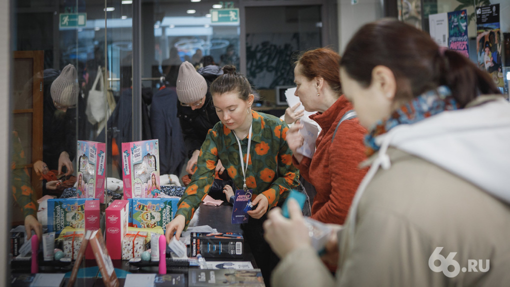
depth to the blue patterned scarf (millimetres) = 1153
